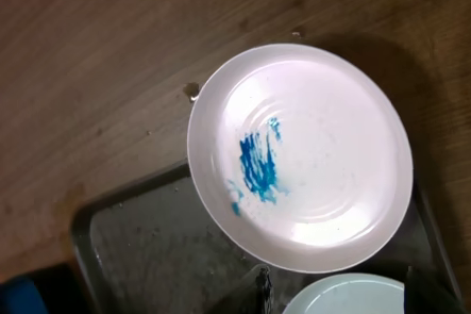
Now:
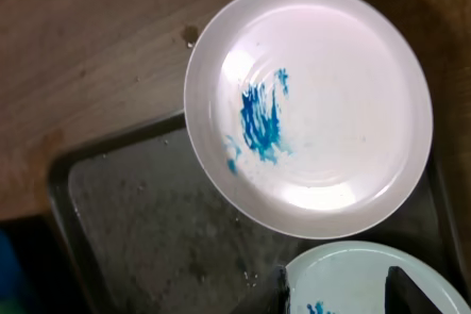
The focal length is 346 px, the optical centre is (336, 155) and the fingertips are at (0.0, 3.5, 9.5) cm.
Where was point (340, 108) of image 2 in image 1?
[328, 148]
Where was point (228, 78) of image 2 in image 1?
[226, 129]
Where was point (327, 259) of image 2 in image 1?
[330, 291]
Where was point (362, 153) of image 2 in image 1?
[352, 189]
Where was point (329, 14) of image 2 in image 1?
[309, 66]
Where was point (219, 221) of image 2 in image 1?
[228, 261]
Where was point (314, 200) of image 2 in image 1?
[313, 235]
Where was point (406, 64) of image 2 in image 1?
[382, 104]
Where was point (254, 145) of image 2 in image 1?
[254, 188]
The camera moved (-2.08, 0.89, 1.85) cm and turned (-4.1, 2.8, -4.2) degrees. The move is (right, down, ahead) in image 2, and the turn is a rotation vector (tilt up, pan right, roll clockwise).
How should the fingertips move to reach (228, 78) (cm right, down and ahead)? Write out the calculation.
In image 1: (226, 129)
Lens distortion: small
Corrected for the turn = (226, 129) rotated by (4.1, -2.8, 4.2) degrees = (209, 94)
Shift in x = 209 - 228 = -19 px
Pixels from centre = 209 - 336 = -127 px
Depth = (focal length * move right - pixels from centre * move ahead) / shift = (346 * (-2.08) - (-127) * 1.85) / (-19) = (-719.68 - (-234.95)) / (-19) = -484.73 / (-19) = 25.5 cm
Right of the camera = (x - centre x) * depth / focal length = (228 - 336) * 25.5 / 346 = -8.0 cm
Down from the camera = (y - centre y) * depth / focal length = (78 - 155) * 25.5 / 346 = -5.7 cm
Offset = (right, down, depth) - fingertips = (-8.0, -5.7, 25.5) - (0.0, 3.5, 9.5) = (-8.0, -9.2, 16.0) cm
Between the fingers? no
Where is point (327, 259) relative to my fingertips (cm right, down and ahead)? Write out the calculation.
In image 1: (330, 291)
Lens distortion: small
Corrected for the turn = (330, 291) rotated by (4.1, -2.8, 4.2) degrees = (305, 262)
Shift in x = 305 - 327 = -22 px
Pixels from centre = 305 - 336 = -31 px
Depth = (focal length * move right - pixels from centre * move ahead) / shift = (346 * (-2.08) - (-31) * 1.85) / (-22) = (-719.68 - (-57.35)) / (-22) = -662.33 / (-22) = 30.1 cm
Right of the camera = (x - centre x) * depth / focal length = (327 - 336) * 30.1 / 346 = -0.8 cm
Down from the camera = (y - centre y) * depth / focal length = (259 - 155) * 30.1 / 346 = 9.0 cm
Offset = (right, down, depth) - fingertips = (-0.8, 9.0, 30.1) - (0.0, 3.5, 9.5) = (-0.8, 5.5, 20.6) cm
Between the fingers? no
